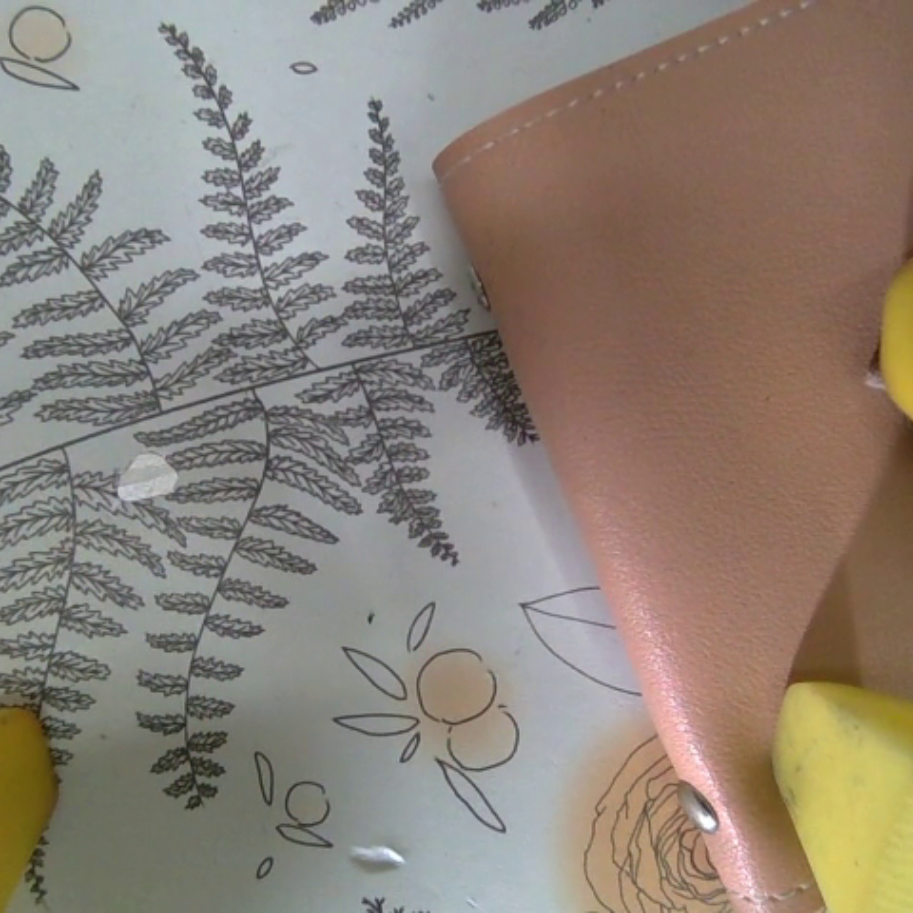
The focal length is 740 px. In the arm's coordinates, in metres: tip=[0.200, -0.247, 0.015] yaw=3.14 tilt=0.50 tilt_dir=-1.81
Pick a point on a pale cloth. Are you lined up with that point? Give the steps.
Pale cloth: at (156, 288)
Where the gripper would land: (401, 719)
Offset right in the image ≈ -0.031 m
Offset up in the image ≈ 0.057 m
Image right, in the arm's axes = (cos(yaw), sin(yaw)) = (cos(3.14), sin(3.14)) = (-1.000, 0.002)
Image up, in the arm's axes = (-sin(yaw), cos(yaw)) = (-0.002, -1.000)
Move = offset right × image right + offset up × image up = -0.031 × (-1.000, 0.002) + 0.057 × (-0.002, -1.000) = (0.031, -0.057) m
Goal = tip + move = (0.200, -0.247) + (0.031, -0.057) = (0.231, -0.304) m
Distance to move = √(0.031² + (-0.057)²) = 0.065 m
Lined up (within 0.02 m)? 0.065 ≥ 0.02, so no
